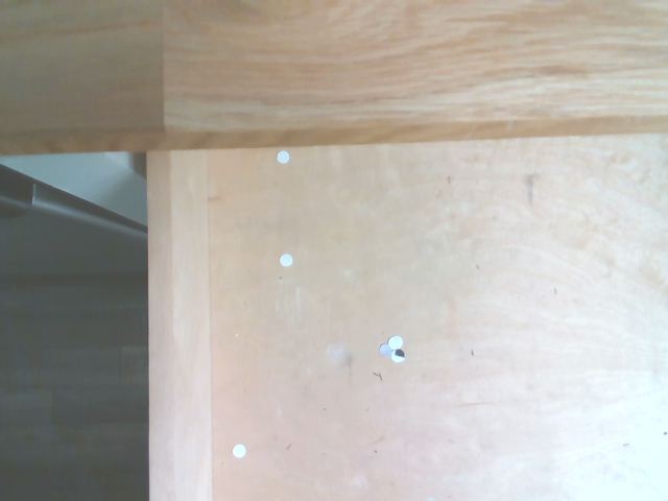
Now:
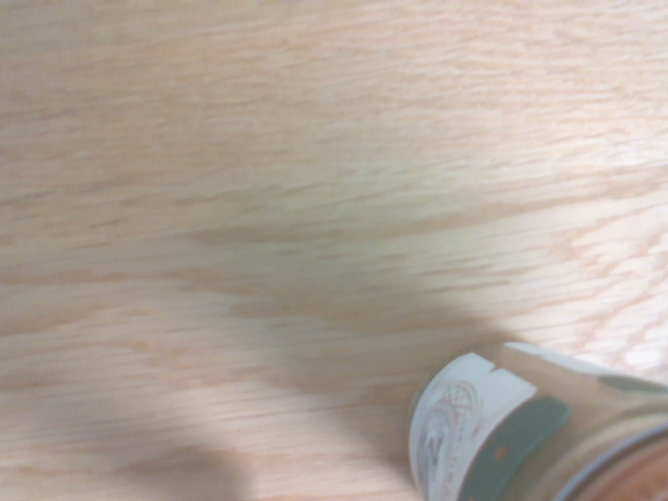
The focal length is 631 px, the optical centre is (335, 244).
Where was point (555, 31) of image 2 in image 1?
out of view
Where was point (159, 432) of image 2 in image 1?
out of view
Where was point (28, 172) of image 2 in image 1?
out of view
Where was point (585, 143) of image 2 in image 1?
out of view
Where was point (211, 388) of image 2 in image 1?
out of view
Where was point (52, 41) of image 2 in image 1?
out of view
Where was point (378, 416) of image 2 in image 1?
out of view
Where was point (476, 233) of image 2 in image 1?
out of view
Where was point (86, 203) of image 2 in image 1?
out of view
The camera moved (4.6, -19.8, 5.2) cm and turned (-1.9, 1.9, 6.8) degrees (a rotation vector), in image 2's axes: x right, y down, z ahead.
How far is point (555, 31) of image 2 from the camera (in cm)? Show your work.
Same point in image 1: out of view, so can't triangulate
Depth ≈ 16.1 cm
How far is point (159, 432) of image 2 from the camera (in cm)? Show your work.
Same point in image 1: out of view, so can't triangulate
Depth ≈ 16.0 cm
